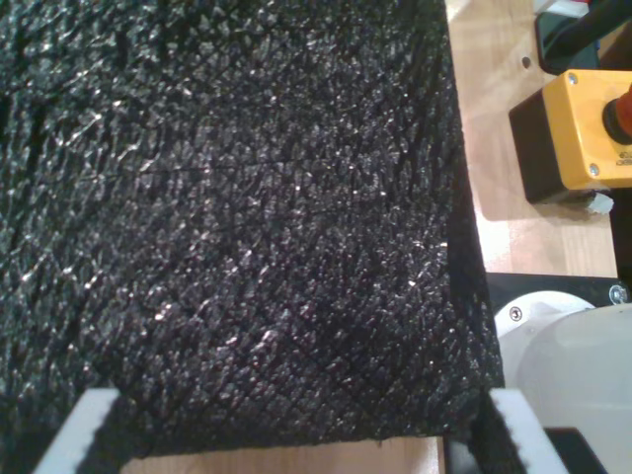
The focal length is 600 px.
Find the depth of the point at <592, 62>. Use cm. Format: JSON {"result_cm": 44.4}
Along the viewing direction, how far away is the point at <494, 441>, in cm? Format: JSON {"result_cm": 11.6}
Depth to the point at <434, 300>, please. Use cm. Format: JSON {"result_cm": 26.6}
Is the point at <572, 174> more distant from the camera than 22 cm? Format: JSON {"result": true}
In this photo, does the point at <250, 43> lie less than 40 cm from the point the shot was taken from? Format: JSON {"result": true}
